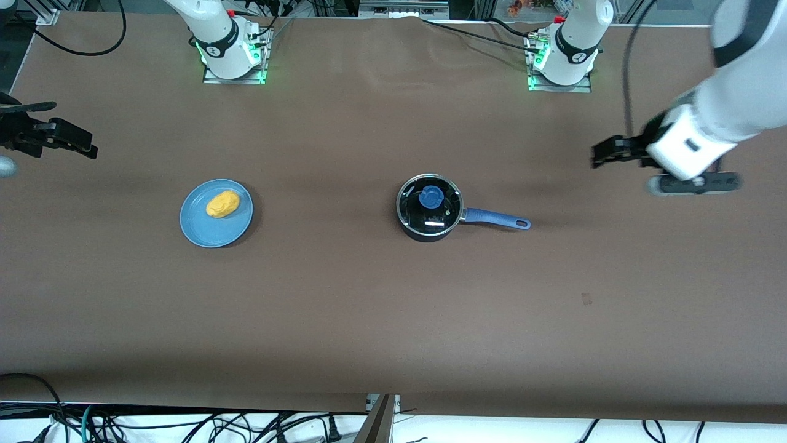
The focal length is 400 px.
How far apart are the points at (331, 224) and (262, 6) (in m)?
1.628
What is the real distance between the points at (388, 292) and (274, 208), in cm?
39.7
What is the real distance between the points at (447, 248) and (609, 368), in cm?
49.1
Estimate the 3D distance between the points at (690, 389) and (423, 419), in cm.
65.3
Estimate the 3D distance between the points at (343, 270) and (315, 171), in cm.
30.5
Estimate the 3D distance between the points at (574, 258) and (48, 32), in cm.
178.7
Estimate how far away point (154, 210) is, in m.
1.119
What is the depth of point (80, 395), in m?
0.964
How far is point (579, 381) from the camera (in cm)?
97.9
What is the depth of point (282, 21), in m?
1.327
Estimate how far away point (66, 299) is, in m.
1.041
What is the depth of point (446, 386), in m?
0.972
